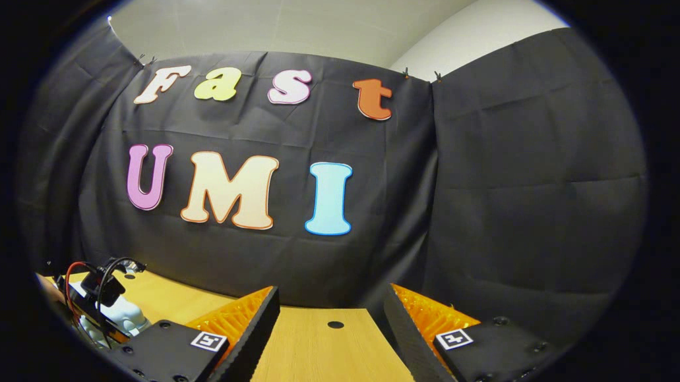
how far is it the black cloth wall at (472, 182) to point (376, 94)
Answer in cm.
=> 63.9 centimeters
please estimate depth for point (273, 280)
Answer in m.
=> 0.666 meters
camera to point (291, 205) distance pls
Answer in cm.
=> 73.1 centimeters
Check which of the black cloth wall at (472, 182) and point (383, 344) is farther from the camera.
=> the black cloth wall at (472, 182)
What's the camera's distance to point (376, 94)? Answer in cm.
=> 91.5 centimeters
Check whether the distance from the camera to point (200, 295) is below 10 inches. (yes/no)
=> no
